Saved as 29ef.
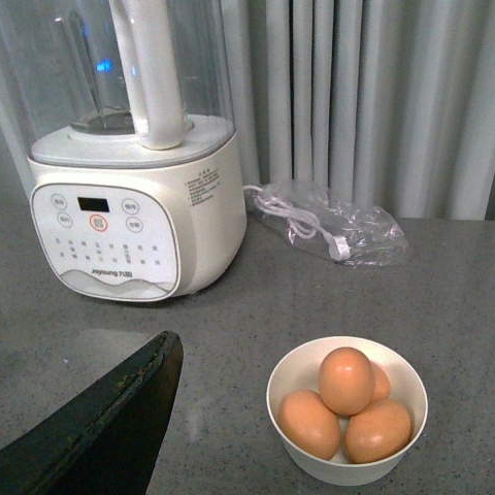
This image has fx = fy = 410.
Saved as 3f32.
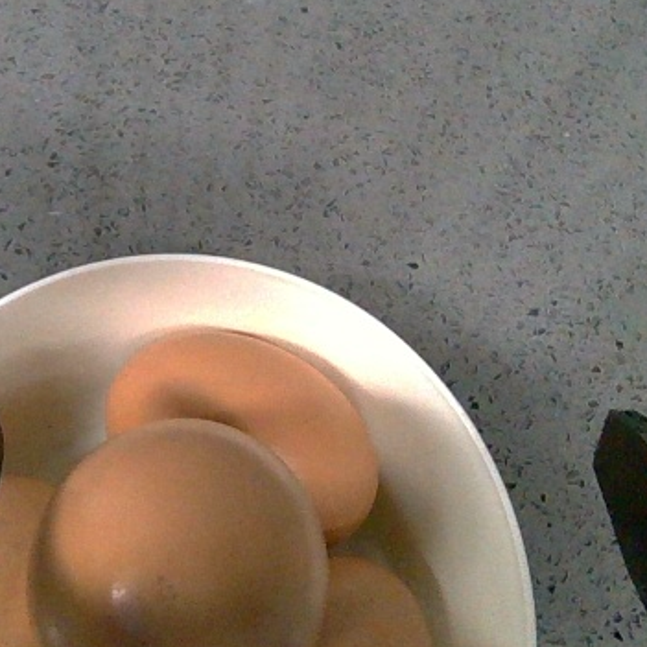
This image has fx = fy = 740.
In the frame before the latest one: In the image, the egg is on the right.
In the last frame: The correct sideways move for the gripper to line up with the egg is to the left.
